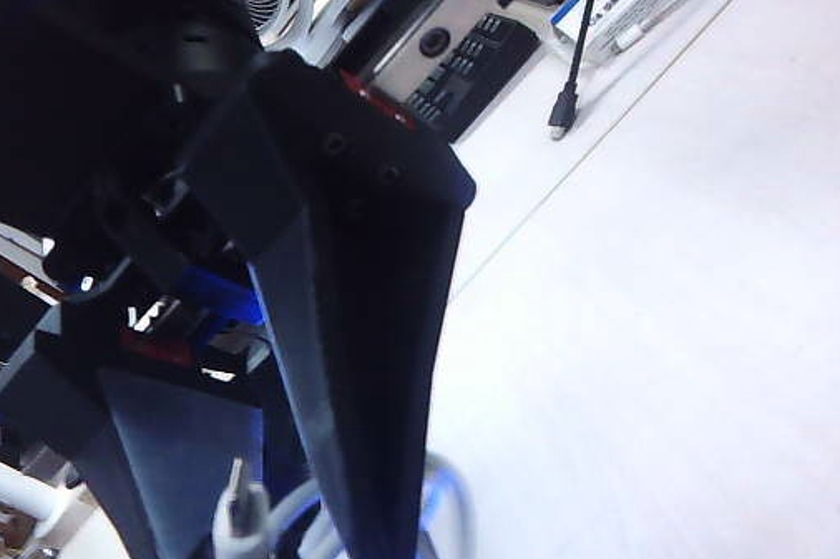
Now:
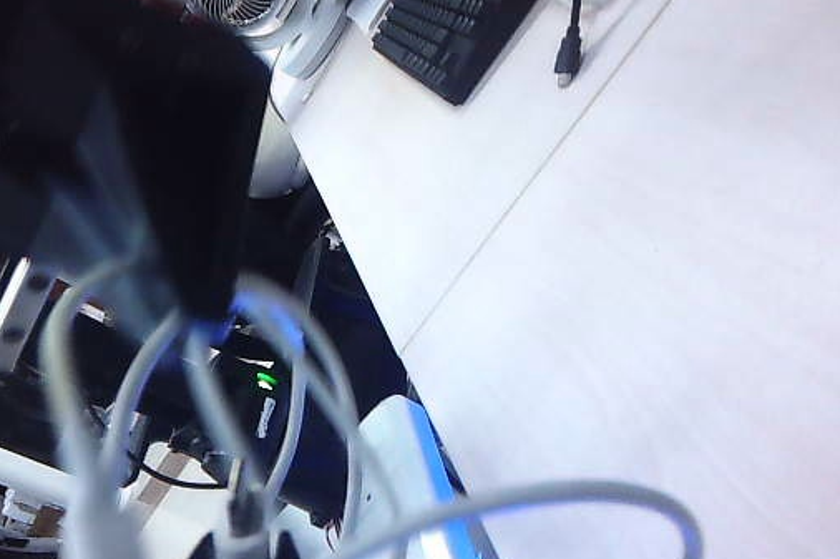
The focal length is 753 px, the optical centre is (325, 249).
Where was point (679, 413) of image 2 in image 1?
[650, 479]
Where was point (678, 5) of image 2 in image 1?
[675, 75]
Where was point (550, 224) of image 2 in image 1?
[533, 274]
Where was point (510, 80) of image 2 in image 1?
[503, 126]
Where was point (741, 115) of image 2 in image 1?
[730, 191]
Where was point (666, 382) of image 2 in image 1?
[639, 446]
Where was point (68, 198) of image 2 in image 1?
moved
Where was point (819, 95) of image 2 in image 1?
[807, 181]
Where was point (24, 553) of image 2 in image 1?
out of view
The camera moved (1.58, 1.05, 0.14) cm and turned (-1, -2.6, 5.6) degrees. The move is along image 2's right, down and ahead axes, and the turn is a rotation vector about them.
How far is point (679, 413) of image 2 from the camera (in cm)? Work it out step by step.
In image 1: (650, 479)
Lens distortion: small
With the camera's turn undone = (650, 479) rotated by (1, 2.6, -5.6) degrees = (710, 435)
Parallax in x = 710 - 679 = 31 px
Pixels from centre = 710 - 325 = 385 px
Depth = (focal length · move right - pixels from centre · move ahead) / parallax = (753 · 1.58 - 385 · 0.14) / 31 = (1189.74 - 53.9) / 31 = 1135.84 / 31 = 36.6 cm
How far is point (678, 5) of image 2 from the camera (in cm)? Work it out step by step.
In image 1: (675, 75)
Lens distortion: small
With the camera's turn undone = (675, 75) rotated by (1, 2.6, -5.6) degrees = (699, 21)
Parallax in x = 699 - 678 = 21 px
Pixels from centre = 699 - 325 = 374 px
Depth = (focal length · move right - pixels from centre · move ahead) / parallax = (753 · 1.58 - 374 · 0.14) / 21 = (1189.74 - 52.36) / 21 = 1137.38 / 21 = 54.2 cm
